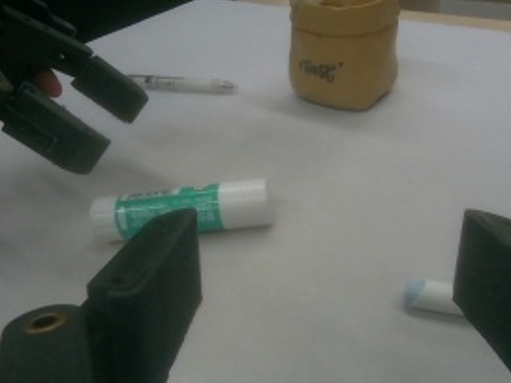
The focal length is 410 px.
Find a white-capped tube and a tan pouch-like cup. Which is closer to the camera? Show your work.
White-capped tube: at (232, 203), depth ≈ 21.4 cm
Tan pouch-like cup: at (342, 59), depth ≈ 28.7 cm
Compare the depths: 21.4 < 28.7
Closer to the camera: white-capped tube
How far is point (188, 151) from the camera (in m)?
0.299
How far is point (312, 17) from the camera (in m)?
0.280
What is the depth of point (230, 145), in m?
0.299
